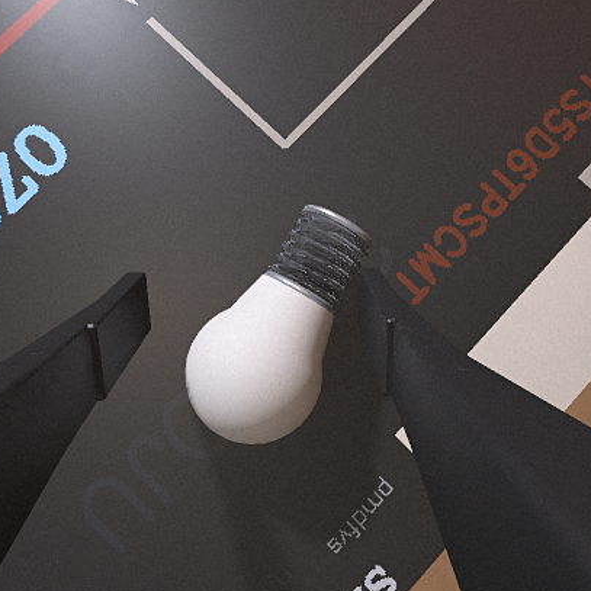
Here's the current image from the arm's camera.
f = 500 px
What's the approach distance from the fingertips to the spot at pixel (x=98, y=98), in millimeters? 53 mm
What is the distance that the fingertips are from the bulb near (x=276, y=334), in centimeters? 1.5 cm
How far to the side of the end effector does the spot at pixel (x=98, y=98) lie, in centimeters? Left 6.0 cm
